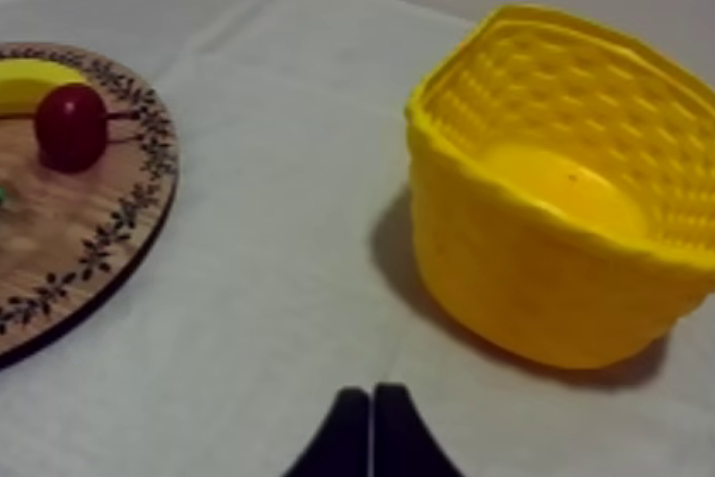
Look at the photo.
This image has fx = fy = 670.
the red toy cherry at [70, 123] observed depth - 34.4 centimeters
